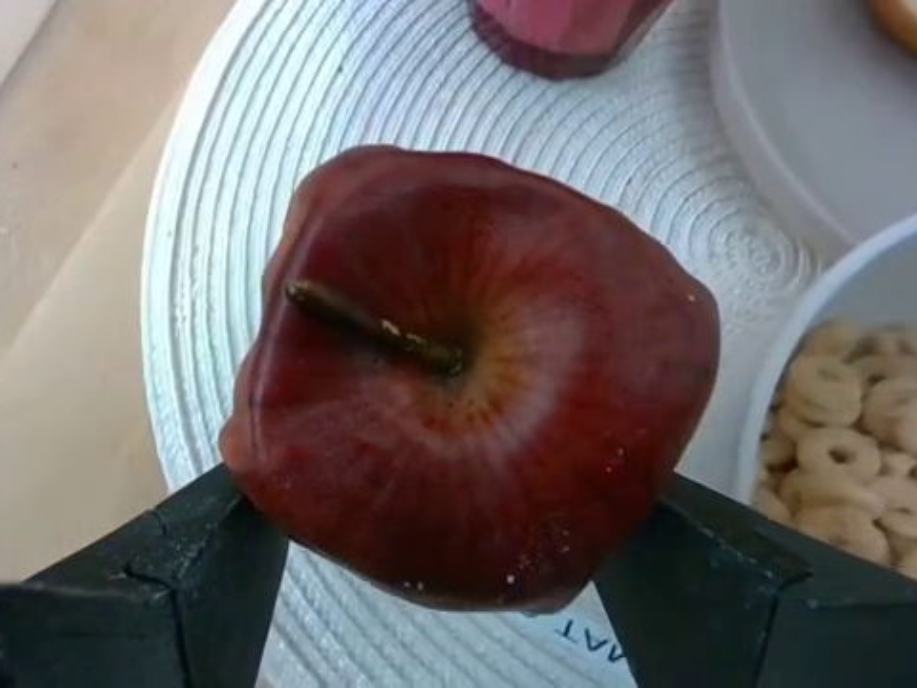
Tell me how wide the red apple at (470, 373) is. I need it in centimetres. Approximately 5.0 centimetres.
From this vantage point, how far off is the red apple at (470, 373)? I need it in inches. The depth is 2.7 inches.
